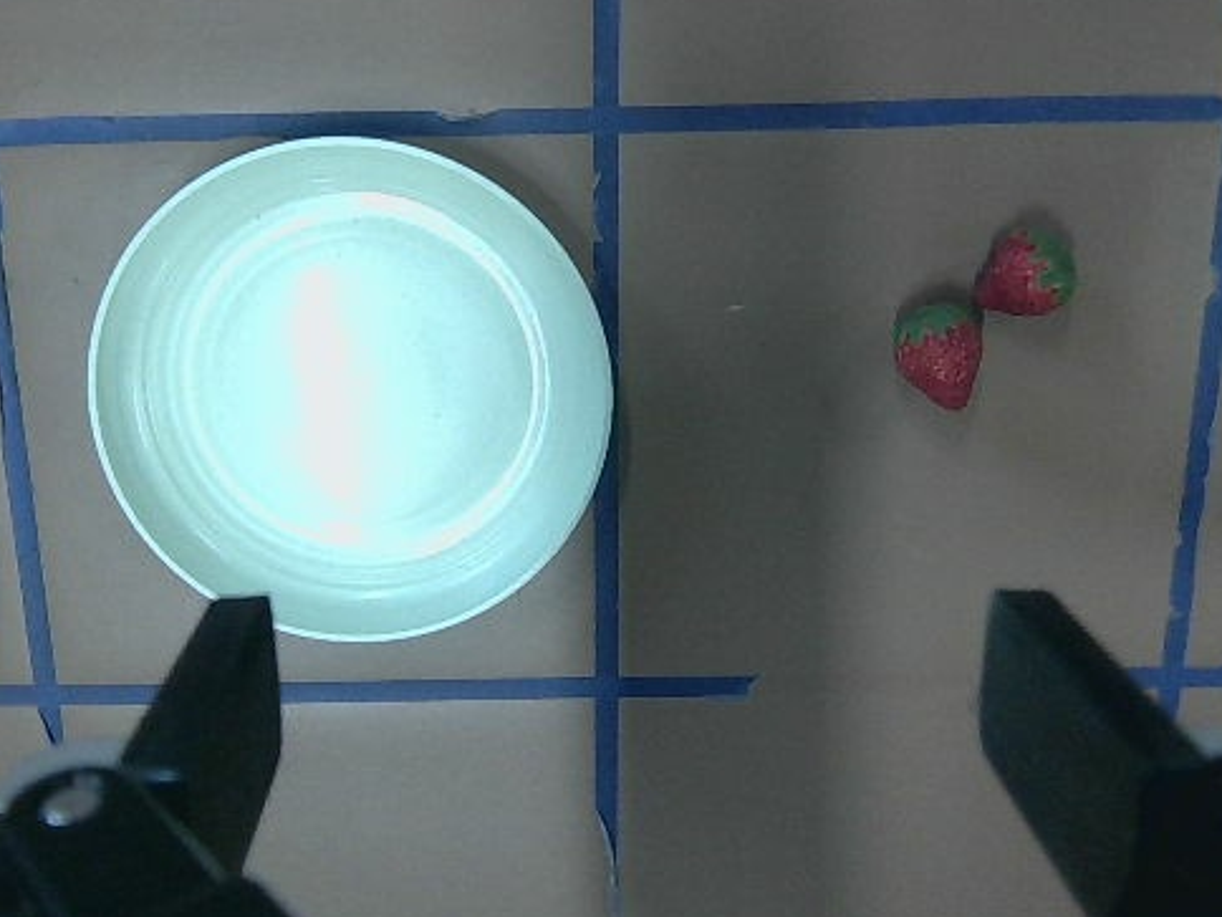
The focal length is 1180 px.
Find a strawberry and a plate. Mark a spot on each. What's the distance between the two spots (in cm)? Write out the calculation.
Strawberry: at (935, 339), depth ~ 43.9 cm
Plate: at (352, 372), depth ~ 46.4 cm
Difference across the image ~ 22.1 cm
Depth difference = 46.4 - 43.9 = 2.5 cm
Distance = sqrt(difference across the image**2 + depth difference**2) = sqrt(22.1**2 + 2.5**2) = 22.2 cm
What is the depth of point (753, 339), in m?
0.467
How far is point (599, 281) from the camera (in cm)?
46.1
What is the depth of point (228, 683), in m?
0.123
